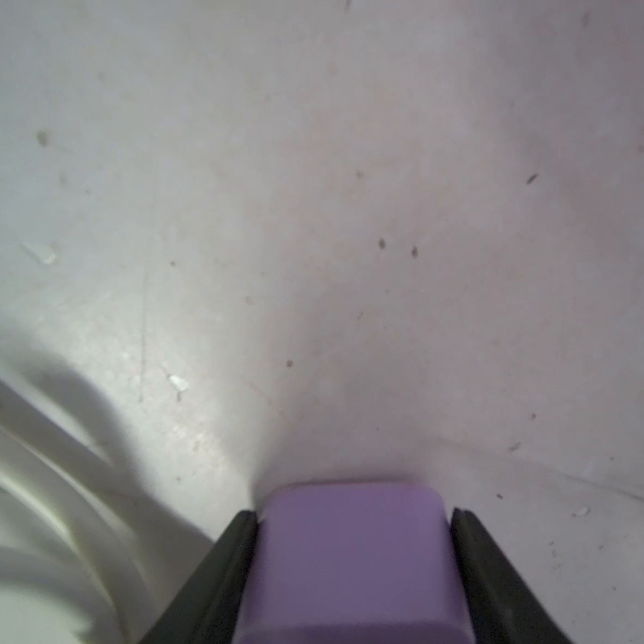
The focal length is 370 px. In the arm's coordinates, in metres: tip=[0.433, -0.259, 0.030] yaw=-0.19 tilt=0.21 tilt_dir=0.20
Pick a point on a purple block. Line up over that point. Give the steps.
Purple block: pixel (353, 584)
Spot straight below the gripper: (359, 531)
Offset right in the image ≈ -0.005 m
Offset up in the image ≈ 0.008 m, after correcting for the viewing angle (in raw pixels, the point is below the landing spot)
Image right, in the arm's axes = (cos(yaw), sin(yaw)) = (cos(-0.19), sin(-0.19)) = (0.982, -0.189)
Image up, in the arm's axes = (-sin(yaw), cos(yaw)) = (0.189, 0.982)
Move = offset right × image right + offset up × image up = -0.005 × (0.982, -0.189) + 0.008 × (0.189, 0.982) = (-0.003, 0.009) m
New position = tip + move = (0.433, -0.259) + (-0.003, 0.009) = (0.430, -0.250) m
Distance to move = √((-0.003)² + 0.009²) = 0.009 m
Lined up already (within 0.02 m)? 0.009 < 0.02, so yes
